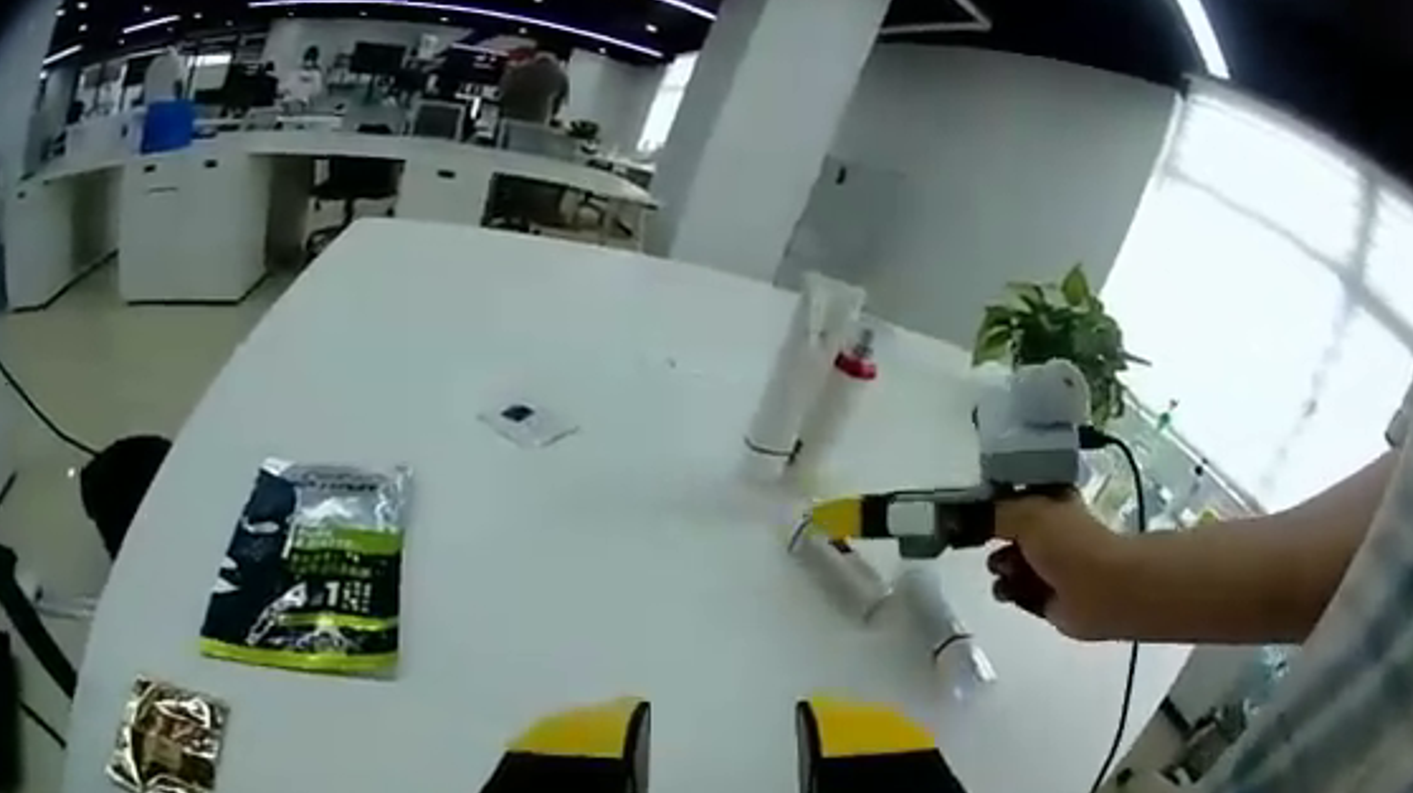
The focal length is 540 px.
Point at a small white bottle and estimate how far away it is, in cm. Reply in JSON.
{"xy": [852, 378], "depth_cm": 43.1}
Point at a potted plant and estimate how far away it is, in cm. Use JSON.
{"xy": [1042, 323], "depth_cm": 92.2}
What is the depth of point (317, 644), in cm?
19.5
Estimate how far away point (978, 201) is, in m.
2.505
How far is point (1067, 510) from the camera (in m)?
0.256
